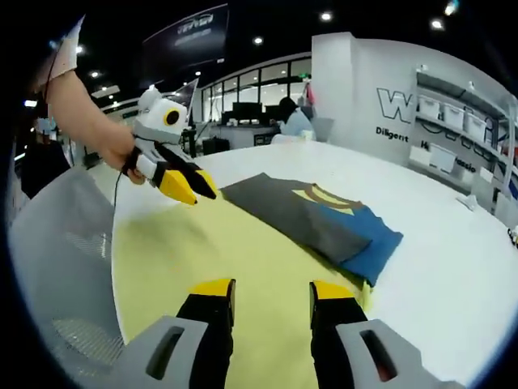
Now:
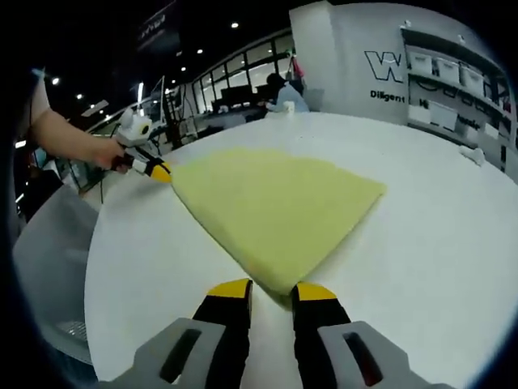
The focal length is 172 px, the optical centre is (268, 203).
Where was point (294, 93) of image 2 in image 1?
[304, 120]
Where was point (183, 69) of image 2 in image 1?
[198, 73]
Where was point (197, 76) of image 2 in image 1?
[208, 83]
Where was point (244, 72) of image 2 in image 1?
[255, 88]
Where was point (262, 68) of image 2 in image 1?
[273, 87]
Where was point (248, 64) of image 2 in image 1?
[261, 81]
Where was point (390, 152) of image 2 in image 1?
[403, 197]
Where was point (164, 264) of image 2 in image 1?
[251, 285]
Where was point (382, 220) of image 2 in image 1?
[407, 252]
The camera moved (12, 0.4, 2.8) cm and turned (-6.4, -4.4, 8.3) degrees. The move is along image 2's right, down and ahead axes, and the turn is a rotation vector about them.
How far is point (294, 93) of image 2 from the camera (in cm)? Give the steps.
In image 1: (304, 120)
Lens distortion: too large to triangulate
Depth by eye ≈ 180.2 cm
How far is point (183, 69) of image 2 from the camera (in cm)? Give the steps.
In image 1: (198, 73)
Lens distortion: too large to triangulate
Depth by eye ≈ 385.1 cm
